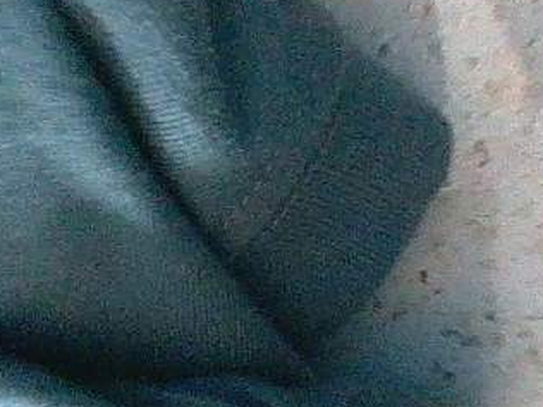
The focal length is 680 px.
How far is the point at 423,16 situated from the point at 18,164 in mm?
63

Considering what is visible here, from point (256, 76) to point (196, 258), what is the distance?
0.081ft

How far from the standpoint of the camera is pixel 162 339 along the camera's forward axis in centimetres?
9.4

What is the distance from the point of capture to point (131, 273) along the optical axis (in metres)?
0.089

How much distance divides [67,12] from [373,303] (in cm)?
6.6

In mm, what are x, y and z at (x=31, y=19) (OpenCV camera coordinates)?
(-26, -20, 76)

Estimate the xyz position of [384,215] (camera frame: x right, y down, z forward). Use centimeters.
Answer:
(1.7, 0.2, 9.8)

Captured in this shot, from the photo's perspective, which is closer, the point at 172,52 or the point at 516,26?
the point at 172,52

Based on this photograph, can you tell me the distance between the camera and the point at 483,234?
0.109 m

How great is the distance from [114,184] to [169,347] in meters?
0.026

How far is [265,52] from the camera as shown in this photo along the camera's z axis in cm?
8.9

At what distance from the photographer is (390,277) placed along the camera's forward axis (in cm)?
11.2

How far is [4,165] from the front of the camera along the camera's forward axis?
8.2 centimetres

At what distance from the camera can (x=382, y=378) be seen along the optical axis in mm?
116

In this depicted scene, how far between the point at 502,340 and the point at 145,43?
7.6 centimetres

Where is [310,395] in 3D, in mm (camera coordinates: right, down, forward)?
(6, 29, 101)

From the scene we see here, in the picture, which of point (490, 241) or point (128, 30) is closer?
point (128, 30)

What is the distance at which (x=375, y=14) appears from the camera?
0.105 meters

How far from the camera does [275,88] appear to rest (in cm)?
8.8

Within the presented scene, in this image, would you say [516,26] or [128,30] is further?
[516,26]

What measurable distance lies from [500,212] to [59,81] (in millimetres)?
70
